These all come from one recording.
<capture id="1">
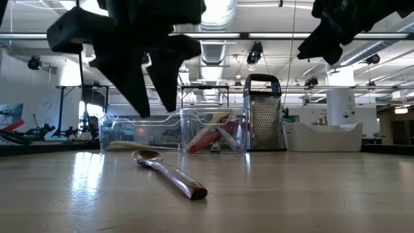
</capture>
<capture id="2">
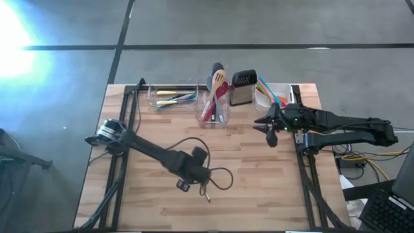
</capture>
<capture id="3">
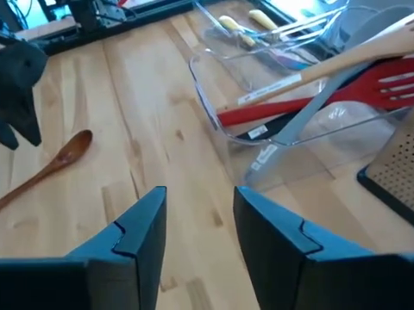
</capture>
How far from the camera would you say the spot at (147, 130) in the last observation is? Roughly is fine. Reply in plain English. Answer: The distance between the lens and the spot at (147, 130) in the last observation is 43 cm.
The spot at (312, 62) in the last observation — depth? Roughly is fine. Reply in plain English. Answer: Seen from the camera, the spot at (312, 62) in the last observation lies at a depth of 48 cm.
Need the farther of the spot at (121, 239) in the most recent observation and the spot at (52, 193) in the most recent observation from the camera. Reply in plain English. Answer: Checking the spot at (121, 239) in the most recent observation against the spot at (52, 193) in the most recent observation, the farther from the camera turns out to be the spot at (52, 193) in the most recent observation.
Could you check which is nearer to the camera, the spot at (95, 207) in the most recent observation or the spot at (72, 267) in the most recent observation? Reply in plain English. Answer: Between the spot at (95, 207) in the most recent observation and the spot at (72, 267) in the most recent observation, the one that comes first in depth is the spot at (72, 267) in the most recent observation.
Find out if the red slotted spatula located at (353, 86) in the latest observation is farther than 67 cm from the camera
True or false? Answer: False
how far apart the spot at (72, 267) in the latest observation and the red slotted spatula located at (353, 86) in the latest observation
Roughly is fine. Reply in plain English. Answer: Straight-line distance, the spot at (72, 267) in the latest observation to the red slotted spatula located at (353, 86) in the latest observation: 37 cm.
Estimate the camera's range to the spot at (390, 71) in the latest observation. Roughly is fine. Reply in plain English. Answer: From where the picture was taken, the spot at (390, 71) in the latest observation is about 33 cm away.
